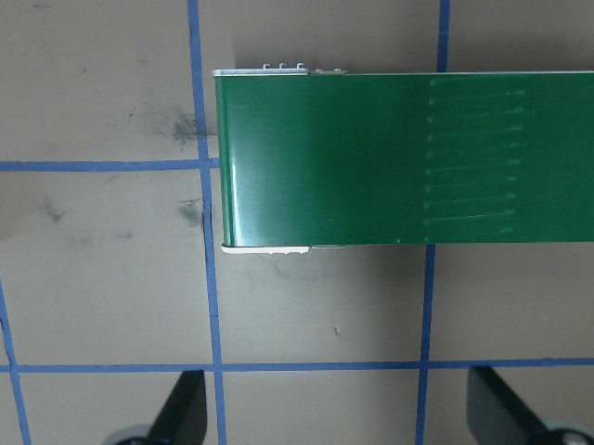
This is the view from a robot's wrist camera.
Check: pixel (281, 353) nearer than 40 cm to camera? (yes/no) No
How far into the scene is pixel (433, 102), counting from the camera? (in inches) Roughly 14.4 in.
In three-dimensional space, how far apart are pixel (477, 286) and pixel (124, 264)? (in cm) Around 39.1 cm.
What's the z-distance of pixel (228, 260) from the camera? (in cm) Pixel (228, 260) sits about 47.2 cm away.
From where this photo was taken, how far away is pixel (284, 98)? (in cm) The depth is 36.7 cm.
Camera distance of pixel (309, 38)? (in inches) 16.5 in from the camera.
